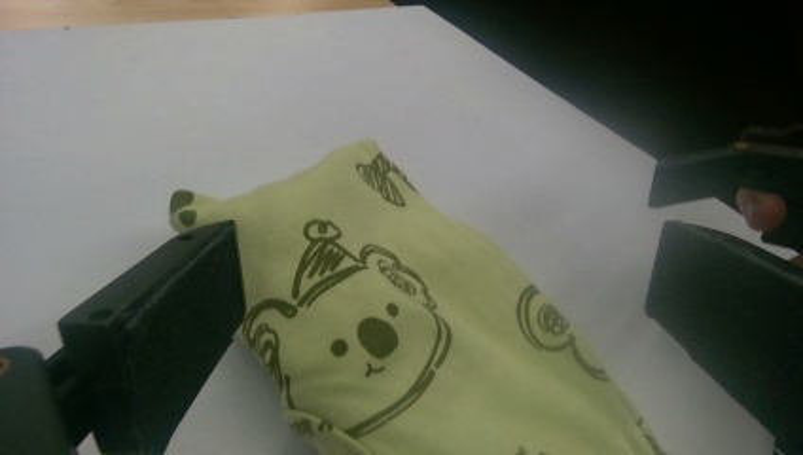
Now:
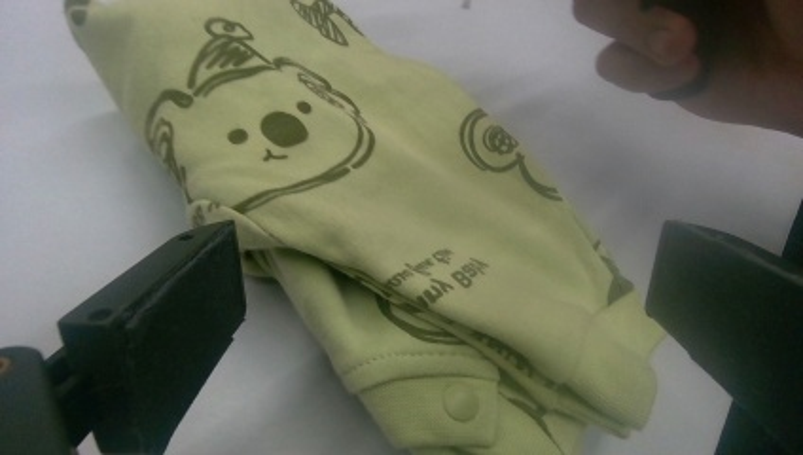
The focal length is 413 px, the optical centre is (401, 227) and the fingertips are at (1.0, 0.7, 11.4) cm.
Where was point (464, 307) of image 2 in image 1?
out of view
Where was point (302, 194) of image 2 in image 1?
[404, 414]
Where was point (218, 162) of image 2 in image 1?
[325, 377]
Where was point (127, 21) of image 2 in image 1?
[234, 228]
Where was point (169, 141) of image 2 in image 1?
[274, 349]
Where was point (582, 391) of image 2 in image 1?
out of view
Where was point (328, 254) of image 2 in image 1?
out of view
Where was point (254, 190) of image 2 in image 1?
[364, 414]
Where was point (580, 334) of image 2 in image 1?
out of view
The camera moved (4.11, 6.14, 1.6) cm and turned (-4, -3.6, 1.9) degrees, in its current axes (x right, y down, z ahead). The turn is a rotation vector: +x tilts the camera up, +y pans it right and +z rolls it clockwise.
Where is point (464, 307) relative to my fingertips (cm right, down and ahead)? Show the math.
In image 1: out of view, so can't triangulate
Depth by eye ≈ 11.6 cm
Right of the camera = (x − centre x) × depth ÷ focal length = (464 − 401) × 11.6 ÷ 413 = 1.8 cm
Down from the camera = (y − centre y) × depth ÷ focal length = (307 − 227) × 11.6 ÷ 413 = 2.2 cm
Offset = (right, down, depth) − fingertips = (1.8, 2.2, 11.6) − (1.0, 0.7, 11.4) = (0.8, 1.5, 0.2) cm
Between the fingers? maybe
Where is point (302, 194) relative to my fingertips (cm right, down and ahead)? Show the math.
In image 1: (404, 414)
Lens distortion: small
Corrected for the turn = (404, 414) rotated by (4, 3.6, -1.9) degrees = (435, 380)
Parallax in y = 380 − 194 = 186 px
Pixels from centre = 380 − 227 = 153 px
Depth = (focal length × move down − pixels from centre × move ahead) ÷ parallax = (413 × 6.14 − 153 × 1.6) ÷ 186 = (2535.82 − 244.8) ÷ 186 = 2291.02 ÷ 186 = 12.3 cm
Right of the camera = (x − centre x) × depth ÷ focal length = (302 − 401) × 12.3 ÷ 413 = -2.9 cm
Down from the camera = (y − centre y) × depth ÷ focal length = (194 − 227) × 12.3 ÷ 413 = -1.0 cm
Offset = (right, down, depth) − fingertips = (-2.9, -1.0, 12.3) − (1.0, 0.7, 11.4) = (-3.9, -1.7, 0.9) cm
Between the fingers? no
